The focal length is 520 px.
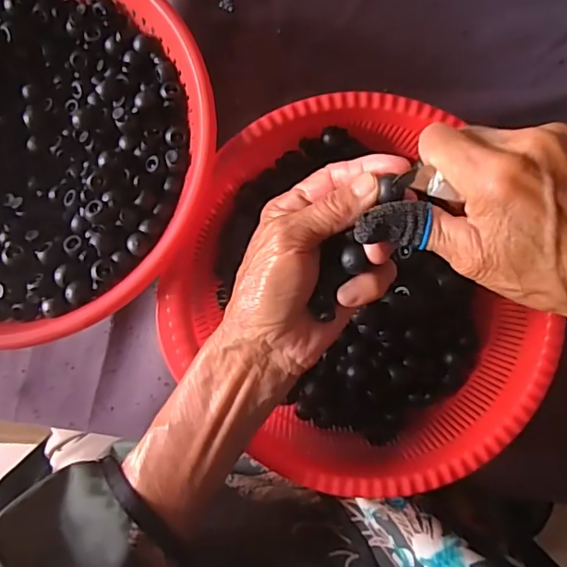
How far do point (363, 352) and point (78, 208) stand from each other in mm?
210

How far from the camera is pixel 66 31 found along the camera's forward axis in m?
0.328

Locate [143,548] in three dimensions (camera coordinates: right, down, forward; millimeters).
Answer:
(-73, 131, 286)

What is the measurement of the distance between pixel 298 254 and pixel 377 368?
0.140 m

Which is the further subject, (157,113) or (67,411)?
(67,411)

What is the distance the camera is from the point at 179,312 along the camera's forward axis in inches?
12.49

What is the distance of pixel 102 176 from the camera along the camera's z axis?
1.061 feet

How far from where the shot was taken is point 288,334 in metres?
0.275

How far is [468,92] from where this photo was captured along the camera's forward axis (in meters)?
0.417

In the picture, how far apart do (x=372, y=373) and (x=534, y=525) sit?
698mm

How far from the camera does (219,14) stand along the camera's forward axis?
0.397 metres

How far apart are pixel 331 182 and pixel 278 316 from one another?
0.076 meters

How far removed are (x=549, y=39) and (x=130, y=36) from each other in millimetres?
341

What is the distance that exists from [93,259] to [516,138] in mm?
243

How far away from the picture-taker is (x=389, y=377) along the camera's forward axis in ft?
1.214

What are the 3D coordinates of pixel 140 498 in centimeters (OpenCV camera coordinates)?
(-7.5, 10.8, 28.8)

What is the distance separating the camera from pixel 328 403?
14.69 inches

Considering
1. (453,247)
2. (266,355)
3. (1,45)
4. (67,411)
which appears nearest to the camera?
(453,247)

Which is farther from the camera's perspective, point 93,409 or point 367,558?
point 93,409

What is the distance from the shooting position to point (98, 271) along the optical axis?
1.038 feet

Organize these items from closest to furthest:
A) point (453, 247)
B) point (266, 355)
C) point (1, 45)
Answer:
point (453, 247) → point (266, 355) → point (1, 45)

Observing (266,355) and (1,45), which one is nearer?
(266,355)

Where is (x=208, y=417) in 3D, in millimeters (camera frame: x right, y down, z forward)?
(-41, 67, 286)
